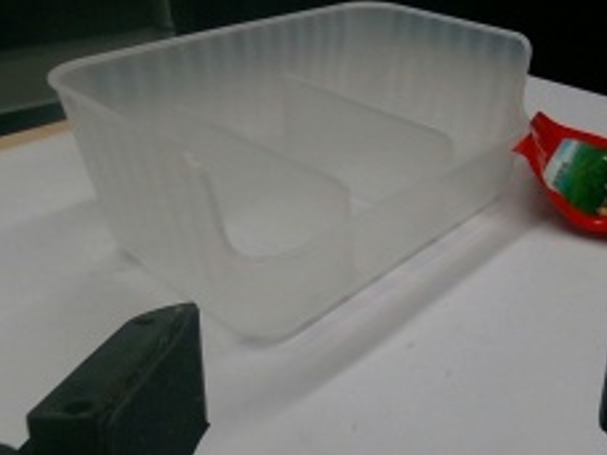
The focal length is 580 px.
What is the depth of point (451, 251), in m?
0.325
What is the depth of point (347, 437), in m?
0.223
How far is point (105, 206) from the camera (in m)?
0.284
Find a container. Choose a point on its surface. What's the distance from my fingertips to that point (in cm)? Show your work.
Where the fingertips would meet: pixel (398, 347), depth ≈ 11.4 cm
Container: pixel (299, 137), depth ≈ 36.5 cm
Forward = object depth − fingertip depth = 36.5 − 11.4 = 25.1 cm
Right of the fingertips ≈ -4.1 cm
Down from the fingertips ≈ -11.6 cm
Total distance = √(forward² + right² + down²) = √(25.1² + (-4.1)² + (-11.6)²) = 28.0 cm
